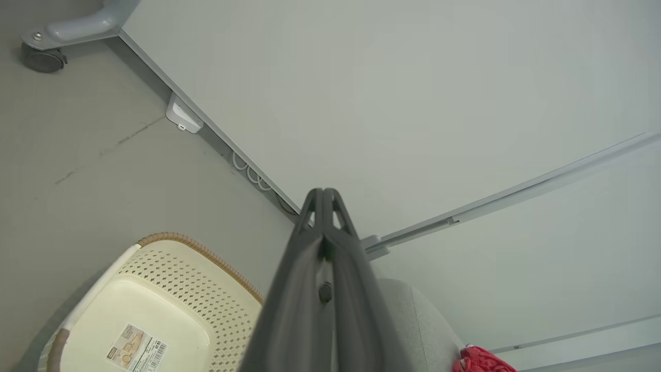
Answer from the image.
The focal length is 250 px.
point (330, 60) distance from viewpoint (m):
0.569
point (195, 98)–point (71, 177) distance (m):
0.318
larger camera distance point (108, 262) or point (591, 27):
point (591, 27)
point (390, 92) distance to camera (m):
0.603
farther from camera (point (71, 177) vs point (277, 251)):
point (277, 251)
point (195, 98) depth from viewpoint (m):
0.643
